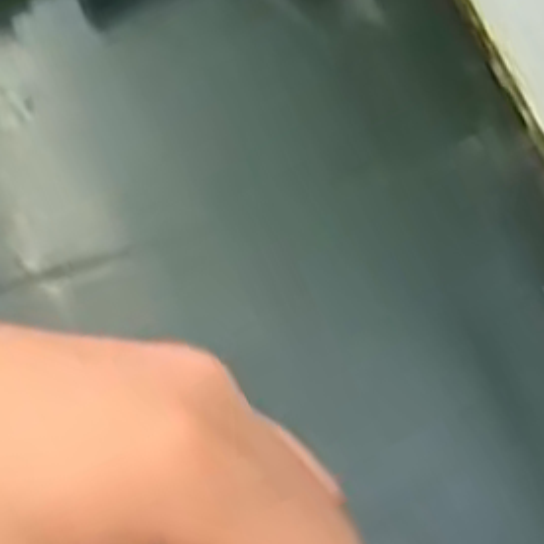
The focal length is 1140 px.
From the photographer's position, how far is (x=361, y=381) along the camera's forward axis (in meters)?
0.33

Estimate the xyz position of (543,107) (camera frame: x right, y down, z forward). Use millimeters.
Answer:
(86, -51, 371)

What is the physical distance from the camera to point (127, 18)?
0.40 m

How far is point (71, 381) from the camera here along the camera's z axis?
0.22 meters

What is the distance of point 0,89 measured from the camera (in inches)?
14.45

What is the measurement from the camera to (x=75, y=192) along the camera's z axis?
35.2 centimetres

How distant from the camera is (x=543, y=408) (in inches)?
12.52

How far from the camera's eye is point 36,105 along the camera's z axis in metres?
0.37

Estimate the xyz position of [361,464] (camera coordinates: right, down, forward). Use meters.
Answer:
(0.026, 0.055, 0.324)

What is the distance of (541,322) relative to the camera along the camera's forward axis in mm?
327

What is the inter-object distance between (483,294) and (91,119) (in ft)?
0.44

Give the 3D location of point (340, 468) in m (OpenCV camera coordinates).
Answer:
(0.020, 0.056, 0.325)

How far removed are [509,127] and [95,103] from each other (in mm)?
130

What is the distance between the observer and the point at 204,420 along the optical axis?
0.698 feet
